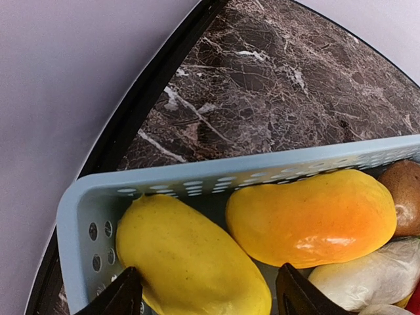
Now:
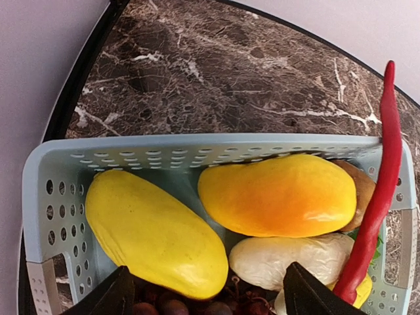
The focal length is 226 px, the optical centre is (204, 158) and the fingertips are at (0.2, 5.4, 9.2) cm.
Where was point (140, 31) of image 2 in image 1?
[245, 26]
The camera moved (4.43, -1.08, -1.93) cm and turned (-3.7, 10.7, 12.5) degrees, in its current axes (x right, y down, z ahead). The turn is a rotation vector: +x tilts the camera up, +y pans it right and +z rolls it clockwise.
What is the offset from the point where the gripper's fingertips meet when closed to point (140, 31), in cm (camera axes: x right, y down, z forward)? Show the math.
In image 1: (245, 26)
Lens distortion: too large to triangulate
Depth by eye ≈ 21.2 cm
Right of the camera ≈ -7.0 cm
Down from the camera ≈ -13.9 cm
Offset = (right, down, depth) − fingertips = (-7.0, -13.9, 21.2) − (0.2, 5.4, 9.2) = (-7.2, -19.3, 12.0) cm
Between the fingers? no
